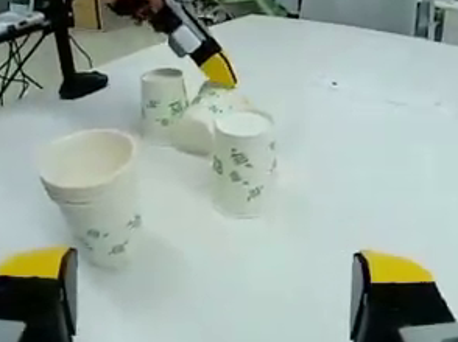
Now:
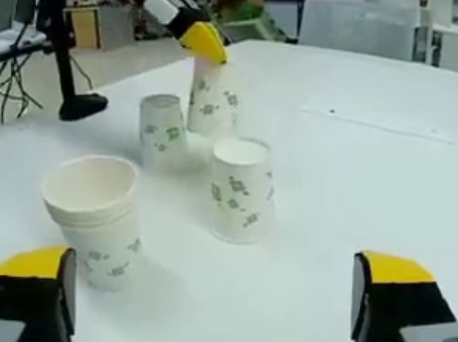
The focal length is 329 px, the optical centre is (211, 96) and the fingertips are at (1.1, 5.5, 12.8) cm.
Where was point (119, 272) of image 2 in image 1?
[119, 250]
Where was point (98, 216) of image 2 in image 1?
[97, 192]
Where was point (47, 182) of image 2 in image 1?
[44, 159]
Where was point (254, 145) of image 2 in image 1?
[257, 116]
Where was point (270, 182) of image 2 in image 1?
[273, 154]
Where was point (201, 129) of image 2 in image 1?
[203, 102]
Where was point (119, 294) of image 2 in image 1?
[119, 272]
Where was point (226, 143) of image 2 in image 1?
[228, 115]
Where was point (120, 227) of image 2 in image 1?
[120, 203]
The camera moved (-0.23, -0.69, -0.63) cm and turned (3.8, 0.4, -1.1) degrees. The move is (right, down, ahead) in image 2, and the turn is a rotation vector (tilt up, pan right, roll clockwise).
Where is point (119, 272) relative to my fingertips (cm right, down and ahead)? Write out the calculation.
In image 1: (119, 250)
Lens distortion: too large to triangulate
Estimated depth ≈ 22.6 cm
Right of the camera ≈ -7.3 cm
Down from the camera ≈ 14.0 cm
From the fingertips = (right, down, depth) − fingertips = (-7.3, 14.0, 22.6) − (1.1, 5.5, 12.8) = (-8.4, 8.5, 9.8) cm
Between the fingers? no
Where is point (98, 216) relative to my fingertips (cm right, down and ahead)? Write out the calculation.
In image 1: (97, 192)
Lens distortion: too large to triangulate
Estimated depth ≈ 19.8 cm
Right of the camera ≈ -7.4 cm
Down from the camera ≈ 8.0 cm
From the fingertips = (right, down, depth) − fingertips = (-7.4, 8.0, 19.8) − (1.1, 5.5, 12.8) = (-8.5, 2.5, 7.0) cm
Between the fingers? no
